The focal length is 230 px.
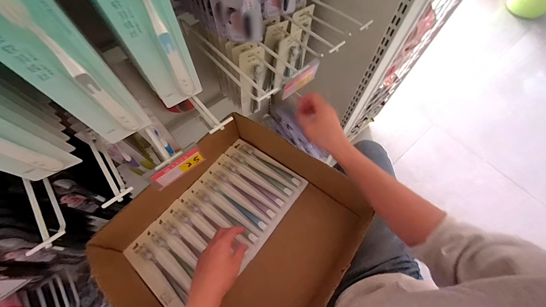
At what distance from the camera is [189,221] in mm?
536

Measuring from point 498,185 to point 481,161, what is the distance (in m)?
0.141

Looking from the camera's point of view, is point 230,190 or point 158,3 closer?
point 158,3

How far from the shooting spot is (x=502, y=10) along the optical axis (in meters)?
1.776

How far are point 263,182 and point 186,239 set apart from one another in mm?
217

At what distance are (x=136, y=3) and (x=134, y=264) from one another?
50.3 cm

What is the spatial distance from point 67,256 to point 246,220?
0.341 m

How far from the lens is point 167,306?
0.454 meters

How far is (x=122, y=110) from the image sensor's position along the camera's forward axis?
0.278 meters

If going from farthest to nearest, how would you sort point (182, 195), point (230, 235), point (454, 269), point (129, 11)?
1. point (182, 195)
2. point (230, 235)
3. point (454, 269)
4. point (129, 11)

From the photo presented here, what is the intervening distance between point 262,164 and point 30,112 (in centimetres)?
42.6

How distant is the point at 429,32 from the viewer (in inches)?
26.92

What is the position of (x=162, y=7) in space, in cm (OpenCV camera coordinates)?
(-11.3, -15.0, 23.5)

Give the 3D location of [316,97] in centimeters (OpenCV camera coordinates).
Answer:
(8.2, -10.6, 42.9)

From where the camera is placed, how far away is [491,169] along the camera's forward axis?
113.3cm

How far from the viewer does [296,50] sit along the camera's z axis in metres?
0.520

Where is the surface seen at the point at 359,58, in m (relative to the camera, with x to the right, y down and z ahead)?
(0.240, -0.263, 0.639)

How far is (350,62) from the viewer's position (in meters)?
0.674

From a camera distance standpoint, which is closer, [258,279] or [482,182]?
[258,279]

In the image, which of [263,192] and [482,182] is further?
[482,182]

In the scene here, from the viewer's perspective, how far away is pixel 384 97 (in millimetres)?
1008

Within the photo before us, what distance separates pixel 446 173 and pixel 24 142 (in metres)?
1.545

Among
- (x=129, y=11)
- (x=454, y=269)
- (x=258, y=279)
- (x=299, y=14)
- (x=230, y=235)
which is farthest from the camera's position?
(x=299, y=14)
